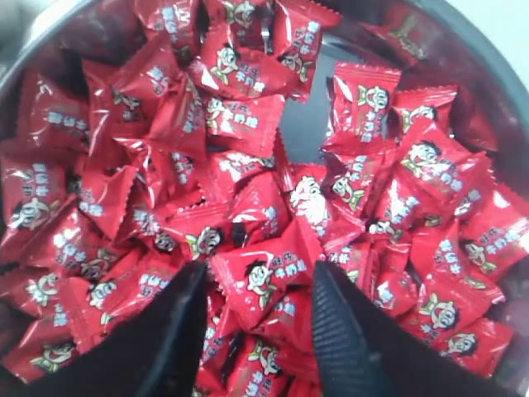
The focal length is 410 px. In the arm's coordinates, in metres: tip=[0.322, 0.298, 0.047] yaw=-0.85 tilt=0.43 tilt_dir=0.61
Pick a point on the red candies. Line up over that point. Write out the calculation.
Red candies: at (376, 99)
Going straight down, the gripper lands at: (255, 272)
Gap right in the picture ≈ 0.051 m
Gap up in the picture ≈ 0.071 m
Picture right, in the arm's axes = (cos(yaw), sin(yaw)) = (cos(-0.85), sin(-0.85)) = (0.660, -0.751)
Picture up, in the arm's axes = (-sin(yaw), cos(yaw)) = (0.751, 0.660)
Move = gap right × picture right + gap up × picture up = 0.051 × (0.660, -0.751) + 0.071 × (0.751, 0.660) = (0.087, 0.009) m
Goal = tip + move = (0.322, 0.298) + (0.087, 0.009) = (0.409, 0.307) m
Length of the move = √(0.087² + 0.009²) = 0.087 m
Lined up before moving (within 0.02 m)? 0.087 ≥ 0.02, so no
